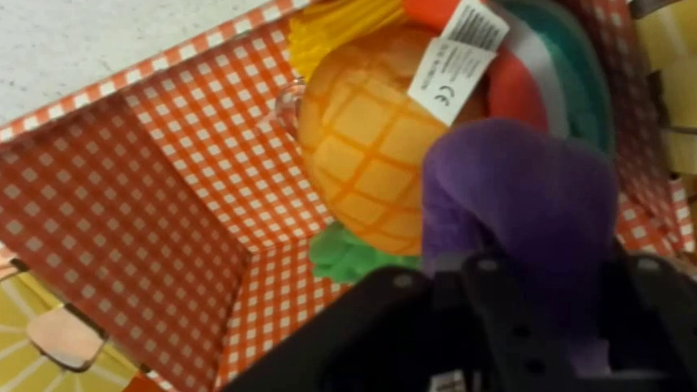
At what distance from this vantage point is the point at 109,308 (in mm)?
296

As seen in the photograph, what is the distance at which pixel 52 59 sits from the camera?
0.32 metres

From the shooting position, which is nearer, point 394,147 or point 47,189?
point 394,147

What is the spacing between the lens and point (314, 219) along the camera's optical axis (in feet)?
1.21

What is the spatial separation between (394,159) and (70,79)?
201 millimetres

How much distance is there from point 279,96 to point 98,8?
0.312 feet

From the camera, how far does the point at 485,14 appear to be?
0.627ft

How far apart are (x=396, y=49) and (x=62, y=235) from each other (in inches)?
6.81

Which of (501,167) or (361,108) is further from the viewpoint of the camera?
(361,108)

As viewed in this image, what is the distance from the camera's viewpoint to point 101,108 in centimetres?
31.3

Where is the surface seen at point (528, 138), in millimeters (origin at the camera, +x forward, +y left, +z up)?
(146, -46, 15)

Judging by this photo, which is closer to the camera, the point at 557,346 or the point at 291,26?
the point at 557,346

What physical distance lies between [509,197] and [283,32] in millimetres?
195

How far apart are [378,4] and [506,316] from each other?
19.4cm

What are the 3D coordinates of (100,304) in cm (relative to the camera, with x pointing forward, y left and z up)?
(29.3, 11.3, -4.9)

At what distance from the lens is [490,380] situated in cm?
9.0

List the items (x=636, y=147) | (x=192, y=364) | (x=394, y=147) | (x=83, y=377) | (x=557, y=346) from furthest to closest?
(x=192, y=364) > (x=83, y=377) > (x=636, y=147) > (x=394, y=147) > (x=557, y=346)

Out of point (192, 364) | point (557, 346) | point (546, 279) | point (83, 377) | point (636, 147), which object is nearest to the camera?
point (557, 346)

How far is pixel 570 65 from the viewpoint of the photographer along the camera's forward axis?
204 millimetres

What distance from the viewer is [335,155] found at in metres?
0.23

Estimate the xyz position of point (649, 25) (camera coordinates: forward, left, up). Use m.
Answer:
(0.193, -0.104, 0.059)

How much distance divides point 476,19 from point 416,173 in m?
0.06

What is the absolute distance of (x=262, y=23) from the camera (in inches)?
7.81
